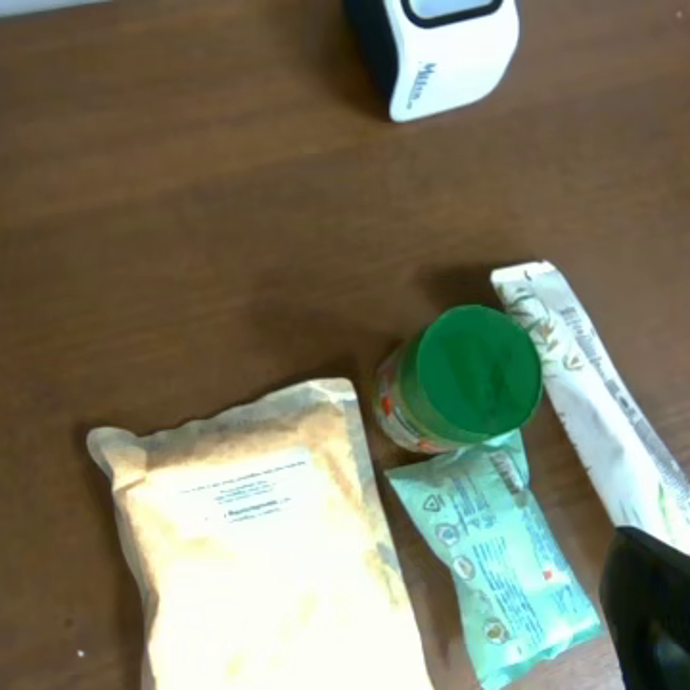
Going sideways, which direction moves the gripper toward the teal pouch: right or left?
Right
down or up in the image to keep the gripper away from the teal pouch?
Up
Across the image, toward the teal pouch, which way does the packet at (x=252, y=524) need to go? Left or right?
Right
